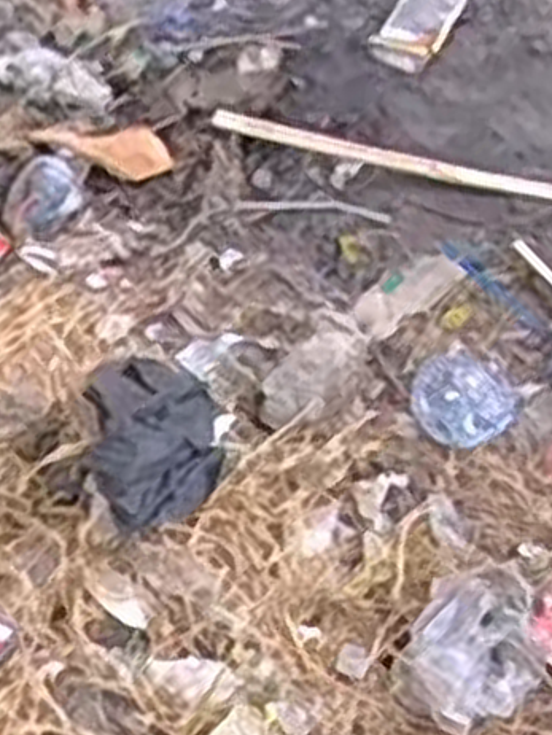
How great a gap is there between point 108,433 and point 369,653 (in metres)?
0.256

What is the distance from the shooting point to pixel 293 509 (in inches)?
38.57

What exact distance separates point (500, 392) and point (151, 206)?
1.314 feet

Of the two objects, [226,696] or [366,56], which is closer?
[226,696]

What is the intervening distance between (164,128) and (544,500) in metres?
0.570

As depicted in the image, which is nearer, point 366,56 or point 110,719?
point 110,719

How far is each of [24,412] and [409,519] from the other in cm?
33.1

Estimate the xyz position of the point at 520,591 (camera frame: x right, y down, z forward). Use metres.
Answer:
(0.189, 0.172, 0.939)

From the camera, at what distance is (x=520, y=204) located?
1226mm

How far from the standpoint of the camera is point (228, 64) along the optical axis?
1.371m

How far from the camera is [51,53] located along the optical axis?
4.593 feet

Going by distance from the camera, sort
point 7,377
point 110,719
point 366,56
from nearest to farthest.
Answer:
point 110,719 < point 7,377 < point 366,56

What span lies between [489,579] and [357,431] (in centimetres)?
18.0

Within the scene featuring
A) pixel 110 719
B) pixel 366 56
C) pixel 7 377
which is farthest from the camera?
pixel 366 56

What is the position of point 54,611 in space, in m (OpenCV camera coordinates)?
(-0.158, 0.176, 0.901)

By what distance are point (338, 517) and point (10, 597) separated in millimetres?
253

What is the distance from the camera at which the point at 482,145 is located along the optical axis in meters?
1.278

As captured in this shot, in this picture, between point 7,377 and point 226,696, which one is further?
point 7,377

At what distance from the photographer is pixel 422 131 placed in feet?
4.284

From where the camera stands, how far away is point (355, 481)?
1.002m

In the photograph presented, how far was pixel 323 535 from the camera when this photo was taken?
3.157 ft

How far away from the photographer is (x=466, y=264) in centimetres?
116.8

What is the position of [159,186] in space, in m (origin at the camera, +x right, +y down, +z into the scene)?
(-0.111, -0.174, 1.266)
